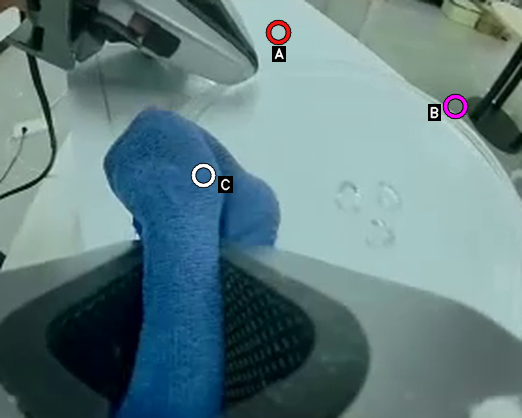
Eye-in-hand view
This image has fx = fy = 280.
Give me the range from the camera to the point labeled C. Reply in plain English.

The z-distance from the camera to the point labeled C is 7.8 centimetres.

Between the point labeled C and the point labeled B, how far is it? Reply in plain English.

The distance from the point labeled B to the point labeled C is 249.7 centimetres.

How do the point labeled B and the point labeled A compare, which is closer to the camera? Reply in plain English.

Between the point labeled A and the point labeled B, the nearer to the camera turns out to be the point labeled A.

